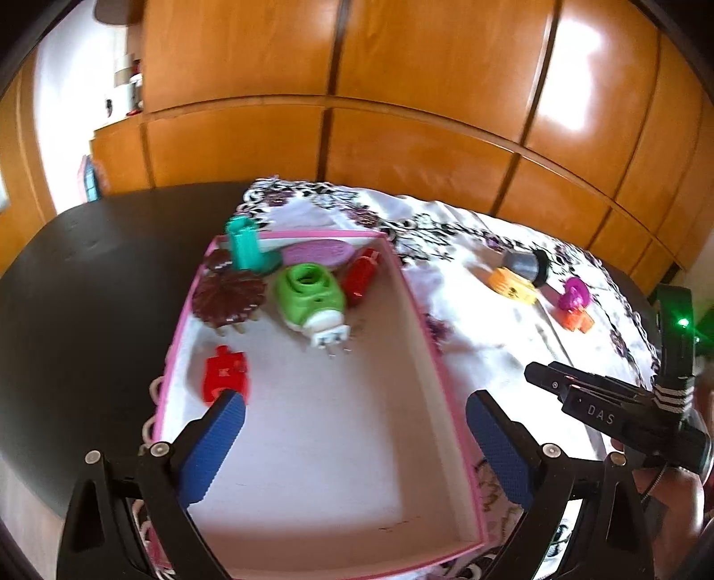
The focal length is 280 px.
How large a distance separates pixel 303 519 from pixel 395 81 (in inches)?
22.35

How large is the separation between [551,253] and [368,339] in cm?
45.9

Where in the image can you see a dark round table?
(89, 277)

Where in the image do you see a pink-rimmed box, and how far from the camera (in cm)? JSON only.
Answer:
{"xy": [404, 286], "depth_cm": 23.9}

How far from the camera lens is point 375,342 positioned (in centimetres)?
22.8

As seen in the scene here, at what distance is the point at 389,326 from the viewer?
0.240 m

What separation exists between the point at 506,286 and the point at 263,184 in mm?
413

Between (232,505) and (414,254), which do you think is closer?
(232,505)

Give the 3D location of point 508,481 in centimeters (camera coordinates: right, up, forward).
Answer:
(4.9, -5.4, 6.4)

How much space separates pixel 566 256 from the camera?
45.2cm

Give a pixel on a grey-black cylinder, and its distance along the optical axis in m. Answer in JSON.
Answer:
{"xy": [527, 263], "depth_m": 0.312}

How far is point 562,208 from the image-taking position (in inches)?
19.74

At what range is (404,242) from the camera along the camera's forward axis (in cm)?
34.3

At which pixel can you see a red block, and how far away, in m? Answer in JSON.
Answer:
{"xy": [223, 373], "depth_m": 0.174}

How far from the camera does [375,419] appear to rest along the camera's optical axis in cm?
18.2

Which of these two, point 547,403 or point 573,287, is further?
point 573,287

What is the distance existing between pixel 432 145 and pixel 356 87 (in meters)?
0.179

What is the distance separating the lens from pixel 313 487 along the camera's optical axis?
145 mm

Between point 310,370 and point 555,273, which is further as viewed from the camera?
point 555,273

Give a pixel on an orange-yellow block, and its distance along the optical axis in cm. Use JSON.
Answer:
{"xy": [511, 283], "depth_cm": 29.6}

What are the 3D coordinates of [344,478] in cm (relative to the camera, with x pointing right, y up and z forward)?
(-0.7, -10.7, 15.1)

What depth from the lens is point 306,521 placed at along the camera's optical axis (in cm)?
12.9
